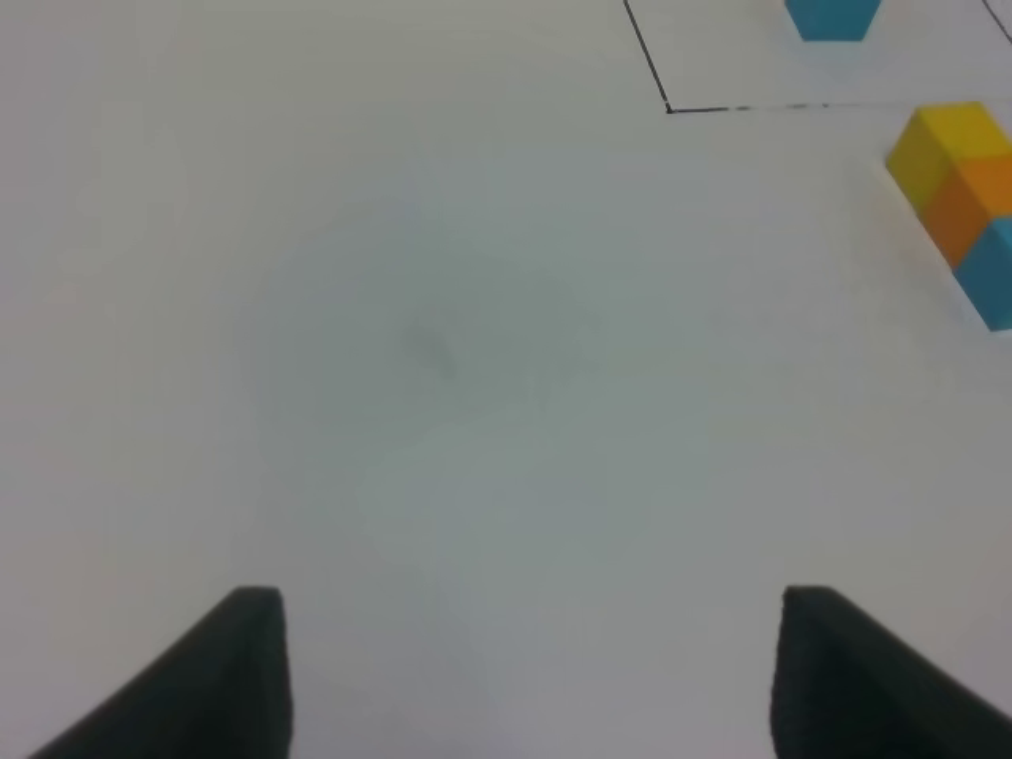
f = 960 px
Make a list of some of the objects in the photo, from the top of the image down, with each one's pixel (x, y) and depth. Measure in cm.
- yellow block: [935, 139]; 47.7 cm
- orange block: [976, 192]; 45.7 cm

